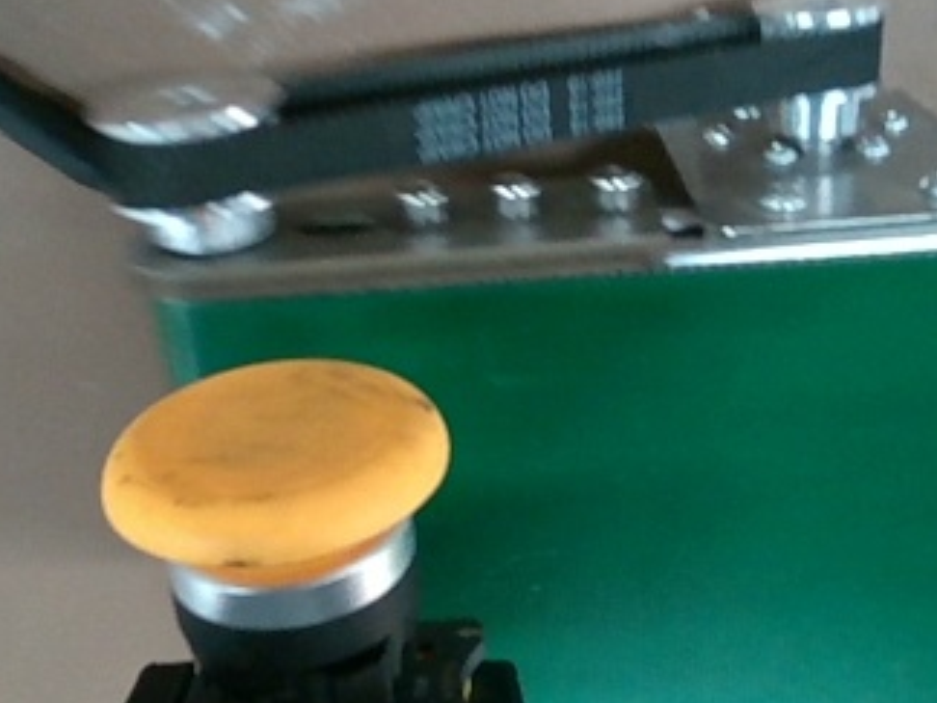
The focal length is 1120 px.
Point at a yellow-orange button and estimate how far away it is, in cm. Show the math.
Pixel: (264, 475)
Edges: (105, 473), (443, 473)
Size in the image = 443 − 105 = 338 px
True size ≈ 3.7 cm
Distance from the camera = focal length × true size / size in the image = 1120 × 3.7 / 338 = 12.3 cm
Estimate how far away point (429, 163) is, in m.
0.171
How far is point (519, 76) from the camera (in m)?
0.177
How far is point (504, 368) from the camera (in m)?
0.173
